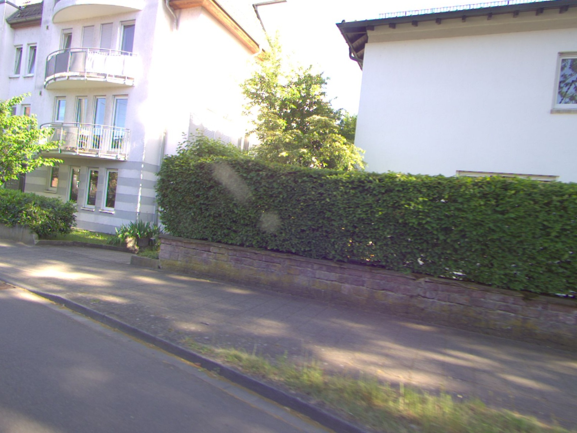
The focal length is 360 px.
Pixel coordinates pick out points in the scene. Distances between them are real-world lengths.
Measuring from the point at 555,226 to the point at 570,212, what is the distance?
264 mm

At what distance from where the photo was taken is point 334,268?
5901 millimetres

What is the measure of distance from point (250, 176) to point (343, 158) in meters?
4.31

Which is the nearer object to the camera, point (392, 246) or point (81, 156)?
point (392, 246)

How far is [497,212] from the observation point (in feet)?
16.7

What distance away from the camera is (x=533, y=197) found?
15.7 ft

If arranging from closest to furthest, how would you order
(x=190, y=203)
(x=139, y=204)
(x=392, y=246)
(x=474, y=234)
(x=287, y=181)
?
(x=474, y=234) < (x=392, y=246) < (x=287, y=181) < (x=190, y=203) < (x=139, y=204)

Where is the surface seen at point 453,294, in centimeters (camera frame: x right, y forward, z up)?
(245, 512, -111)

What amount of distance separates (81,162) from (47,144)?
127 cm

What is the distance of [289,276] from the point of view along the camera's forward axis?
20.6 feet

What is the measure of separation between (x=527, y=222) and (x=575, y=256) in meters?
0.70

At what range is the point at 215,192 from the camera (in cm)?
683

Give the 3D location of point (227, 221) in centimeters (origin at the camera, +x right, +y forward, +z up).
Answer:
(-114, 682, -10)

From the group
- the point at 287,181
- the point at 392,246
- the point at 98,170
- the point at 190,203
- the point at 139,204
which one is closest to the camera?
the point at 392,246

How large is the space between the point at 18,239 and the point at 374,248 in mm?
9108

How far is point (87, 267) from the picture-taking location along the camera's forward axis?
7.49 meters

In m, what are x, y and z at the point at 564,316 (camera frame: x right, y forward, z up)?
(3.72, 4.53, -1.30)

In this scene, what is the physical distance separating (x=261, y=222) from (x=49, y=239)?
674 cm

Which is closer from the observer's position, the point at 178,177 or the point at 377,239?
the point at 377,239

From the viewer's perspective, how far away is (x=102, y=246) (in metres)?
10.8

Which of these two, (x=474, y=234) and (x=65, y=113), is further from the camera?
(x=65, y=113)

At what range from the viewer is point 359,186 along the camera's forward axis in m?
5.90

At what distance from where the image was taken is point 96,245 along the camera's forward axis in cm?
1071
